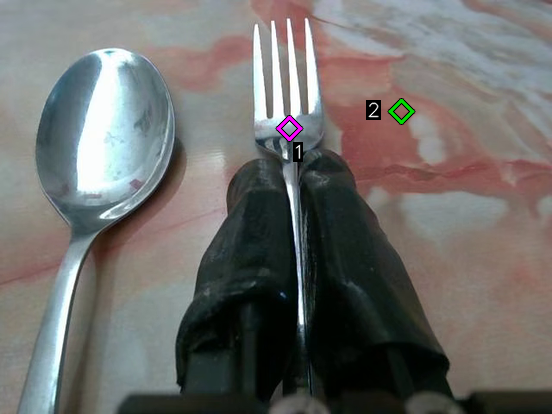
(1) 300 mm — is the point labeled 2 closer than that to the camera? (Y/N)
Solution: Y
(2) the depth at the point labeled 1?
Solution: Approx. 126 mm
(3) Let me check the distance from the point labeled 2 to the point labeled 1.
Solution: Approx. 44 mm
